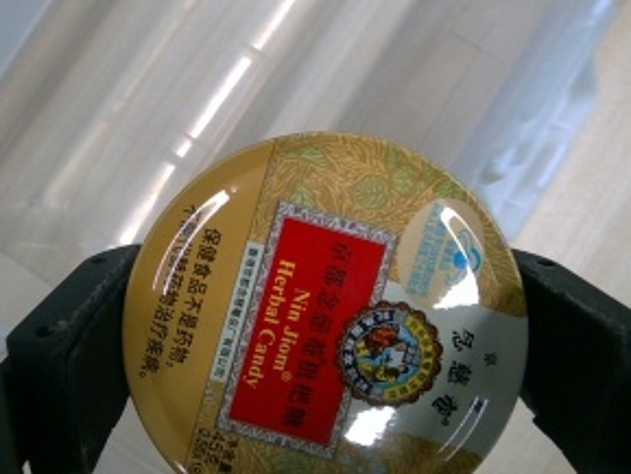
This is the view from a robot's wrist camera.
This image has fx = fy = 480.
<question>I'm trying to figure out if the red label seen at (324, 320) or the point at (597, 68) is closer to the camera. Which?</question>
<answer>red label seen at (324, 320)</answer>
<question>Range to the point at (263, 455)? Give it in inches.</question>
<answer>3.0</answer>
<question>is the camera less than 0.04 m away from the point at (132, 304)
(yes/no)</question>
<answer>No.</answer>
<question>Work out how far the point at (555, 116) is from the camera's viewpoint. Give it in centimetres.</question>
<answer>24.5</answer>
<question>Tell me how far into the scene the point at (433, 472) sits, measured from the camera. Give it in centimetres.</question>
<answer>7.9</answer>
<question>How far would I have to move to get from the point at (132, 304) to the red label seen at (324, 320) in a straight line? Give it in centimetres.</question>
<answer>3.2</answer>
